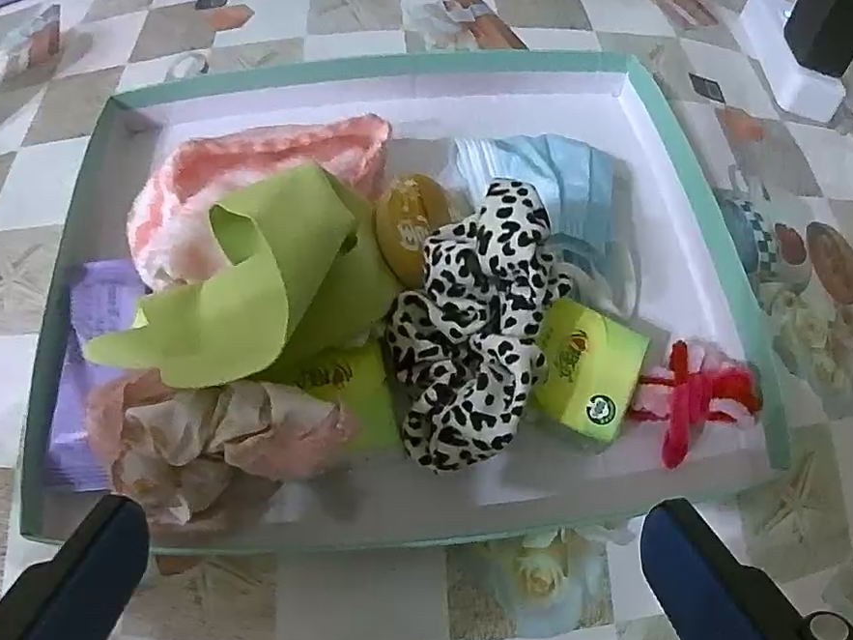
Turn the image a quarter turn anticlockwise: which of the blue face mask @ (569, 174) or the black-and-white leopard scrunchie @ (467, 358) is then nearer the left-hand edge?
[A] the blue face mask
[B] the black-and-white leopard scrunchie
[A] the blue face mask
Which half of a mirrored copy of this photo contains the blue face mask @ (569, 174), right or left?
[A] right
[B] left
[B] left
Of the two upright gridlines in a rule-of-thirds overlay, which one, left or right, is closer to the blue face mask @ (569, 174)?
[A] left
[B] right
[B] right
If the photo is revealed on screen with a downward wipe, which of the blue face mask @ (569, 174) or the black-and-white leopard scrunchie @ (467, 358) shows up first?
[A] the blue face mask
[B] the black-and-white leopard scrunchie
[A] the blue face mask
